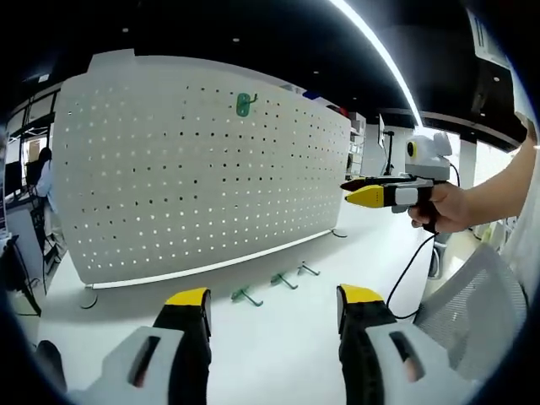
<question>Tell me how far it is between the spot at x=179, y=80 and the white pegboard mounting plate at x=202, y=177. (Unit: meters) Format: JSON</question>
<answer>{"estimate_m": 0.17}</answer>
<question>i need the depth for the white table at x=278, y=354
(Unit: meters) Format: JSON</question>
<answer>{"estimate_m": 0.17}</answer>
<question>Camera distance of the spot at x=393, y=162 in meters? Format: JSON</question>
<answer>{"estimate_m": 4.40}</answer>
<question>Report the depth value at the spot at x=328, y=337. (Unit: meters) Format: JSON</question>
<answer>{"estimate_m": 0.20}</answer>
